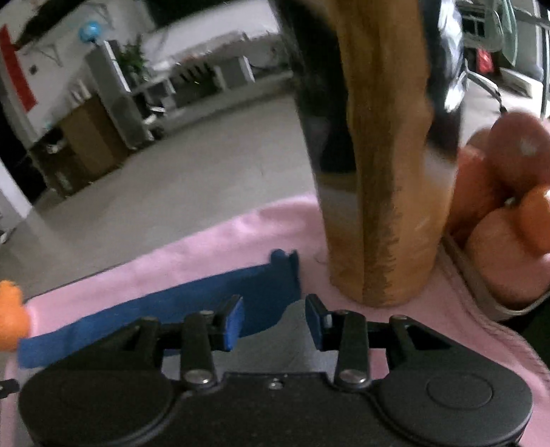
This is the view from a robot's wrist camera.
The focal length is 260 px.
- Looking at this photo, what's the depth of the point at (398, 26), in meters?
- ~0.074 m.
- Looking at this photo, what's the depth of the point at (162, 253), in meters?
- ~0.290 m.
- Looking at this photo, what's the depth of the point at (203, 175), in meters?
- ~1.253 m.
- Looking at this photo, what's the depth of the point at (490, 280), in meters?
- ~0.149 m.
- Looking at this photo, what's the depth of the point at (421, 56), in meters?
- ~0.081 m.
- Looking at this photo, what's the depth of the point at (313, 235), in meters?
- ~0.248 m.
